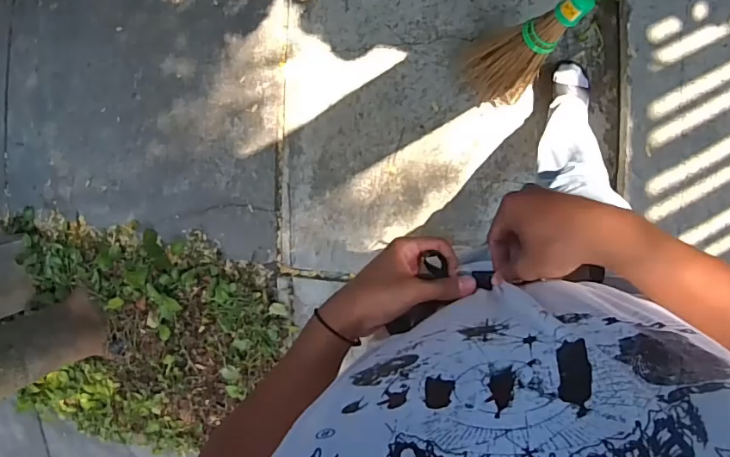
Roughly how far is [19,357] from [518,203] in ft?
5.267

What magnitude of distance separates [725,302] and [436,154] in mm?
1209

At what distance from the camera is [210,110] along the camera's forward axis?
166.4 cm

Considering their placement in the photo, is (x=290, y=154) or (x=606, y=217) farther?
(x=290, y=154)

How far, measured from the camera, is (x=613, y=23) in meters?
1.288

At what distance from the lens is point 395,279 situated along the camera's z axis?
528 mm

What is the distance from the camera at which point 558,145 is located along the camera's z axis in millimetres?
1158

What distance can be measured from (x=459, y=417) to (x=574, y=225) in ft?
0.805

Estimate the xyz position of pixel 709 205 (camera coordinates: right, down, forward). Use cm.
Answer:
(89.9, -2.8, 117.8)

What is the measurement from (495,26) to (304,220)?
821 millimetres

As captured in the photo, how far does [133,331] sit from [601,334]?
1906mm

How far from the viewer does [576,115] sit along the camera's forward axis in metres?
1.225

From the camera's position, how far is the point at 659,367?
243mm

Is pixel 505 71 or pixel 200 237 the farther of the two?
pixel 200 237

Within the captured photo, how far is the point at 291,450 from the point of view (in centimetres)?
25.2

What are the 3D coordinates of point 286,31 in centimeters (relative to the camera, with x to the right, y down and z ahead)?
(-25.0, -60.4, 155.3)

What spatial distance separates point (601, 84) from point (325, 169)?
0.858 m

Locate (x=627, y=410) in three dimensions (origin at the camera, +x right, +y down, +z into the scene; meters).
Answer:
(0.120, 0.090, 0.217)

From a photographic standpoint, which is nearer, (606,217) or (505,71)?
(606,217)

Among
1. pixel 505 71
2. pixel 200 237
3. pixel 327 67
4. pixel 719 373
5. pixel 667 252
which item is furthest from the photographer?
pixel 200 237

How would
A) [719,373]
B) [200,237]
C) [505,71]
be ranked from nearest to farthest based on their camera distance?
[719,373]
[505,71]
[200,237]

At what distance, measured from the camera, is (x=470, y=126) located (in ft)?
4.823

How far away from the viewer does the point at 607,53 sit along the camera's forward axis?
1317mm
